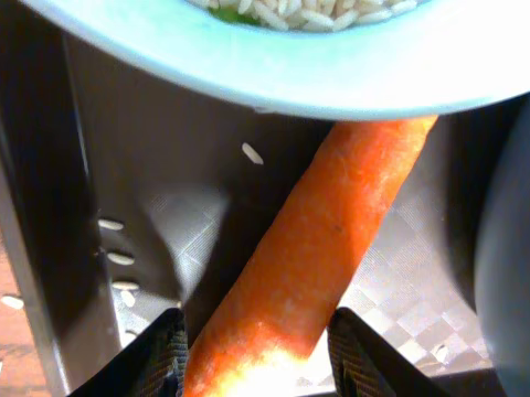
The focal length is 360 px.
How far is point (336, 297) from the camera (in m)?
0.09
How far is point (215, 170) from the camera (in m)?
0.09
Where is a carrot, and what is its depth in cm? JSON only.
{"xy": [258, 336], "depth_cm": 8.3}
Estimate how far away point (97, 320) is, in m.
0.10
